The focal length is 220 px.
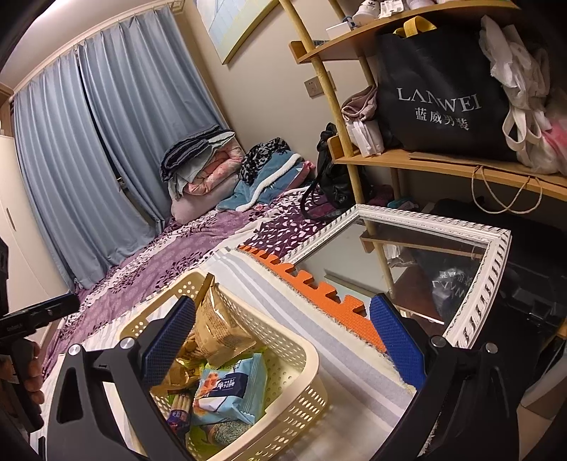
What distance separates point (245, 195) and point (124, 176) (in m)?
0.95

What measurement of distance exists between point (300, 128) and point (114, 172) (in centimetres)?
137.9

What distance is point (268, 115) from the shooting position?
4.021 feet

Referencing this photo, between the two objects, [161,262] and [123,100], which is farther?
[123,100]

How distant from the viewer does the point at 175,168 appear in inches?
48.01

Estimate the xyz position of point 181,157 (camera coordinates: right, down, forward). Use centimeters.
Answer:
(-63.3, -47.8, 120.1)

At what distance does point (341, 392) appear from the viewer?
0.606ft

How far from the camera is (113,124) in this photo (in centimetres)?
112.4

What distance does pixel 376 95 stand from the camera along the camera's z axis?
43.8 centimetres

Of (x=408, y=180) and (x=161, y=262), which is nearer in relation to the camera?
(x=408, y=180)

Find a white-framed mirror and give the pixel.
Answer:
(478, 290)

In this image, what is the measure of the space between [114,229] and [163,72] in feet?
4.46

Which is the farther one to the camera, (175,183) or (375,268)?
(175,183)

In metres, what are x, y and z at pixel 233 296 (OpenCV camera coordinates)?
(-0.058, 0.073, 0.240)

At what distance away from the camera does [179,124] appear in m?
1.51

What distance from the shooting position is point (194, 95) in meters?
1.43

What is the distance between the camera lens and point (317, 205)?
35.18 inches

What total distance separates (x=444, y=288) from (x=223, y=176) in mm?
1368

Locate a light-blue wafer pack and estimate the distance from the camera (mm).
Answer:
(230, 387), 158 mm
